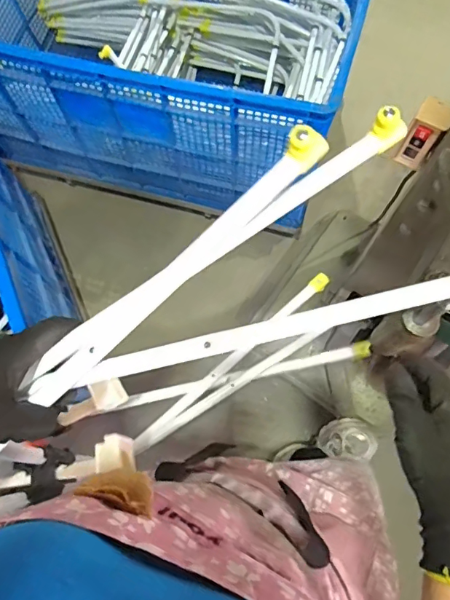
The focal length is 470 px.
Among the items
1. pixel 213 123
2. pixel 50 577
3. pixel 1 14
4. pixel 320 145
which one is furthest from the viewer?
pixel 1 14

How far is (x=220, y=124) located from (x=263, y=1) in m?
0.612

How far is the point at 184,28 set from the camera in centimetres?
146.6

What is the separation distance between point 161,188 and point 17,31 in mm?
692

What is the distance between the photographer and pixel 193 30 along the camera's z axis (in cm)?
146.9

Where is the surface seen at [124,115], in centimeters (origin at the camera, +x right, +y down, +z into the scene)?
(-24.6, -45.4, 113.0)

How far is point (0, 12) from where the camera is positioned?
1362 mm

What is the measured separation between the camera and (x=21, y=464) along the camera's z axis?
49.8cm

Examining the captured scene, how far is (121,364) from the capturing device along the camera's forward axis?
372 millimetres

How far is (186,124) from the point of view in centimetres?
109.2

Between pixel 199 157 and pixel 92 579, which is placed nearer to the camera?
pixel 92 579

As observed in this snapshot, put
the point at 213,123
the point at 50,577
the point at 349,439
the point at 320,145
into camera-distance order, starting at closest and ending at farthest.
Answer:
the point at 50,577
the point at 320,145
the point at 213,123
the point at 349,439

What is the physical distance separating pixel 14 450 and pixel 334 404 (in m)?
0.980

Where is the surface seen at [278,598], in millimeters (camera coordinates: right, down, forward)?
(24, 133, 216)

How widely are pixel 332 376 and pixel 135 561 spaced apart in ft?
3.709

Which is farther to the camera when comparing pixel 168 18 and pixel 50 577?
pixel 168 18

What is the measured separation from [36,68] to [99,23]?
0.735 m

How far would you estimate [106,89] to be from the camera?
1.038 m

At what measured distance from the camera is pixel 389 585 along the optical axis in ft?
1.839

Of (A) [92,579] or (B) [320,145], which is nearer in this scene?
(A) [92,579]

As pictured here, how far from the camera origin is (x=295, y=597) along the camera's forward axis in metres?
0.222

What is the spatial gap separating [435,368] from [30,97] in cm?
115.7

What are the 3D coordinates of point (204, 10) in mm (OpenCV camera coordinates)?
(-65, -906, 1431)
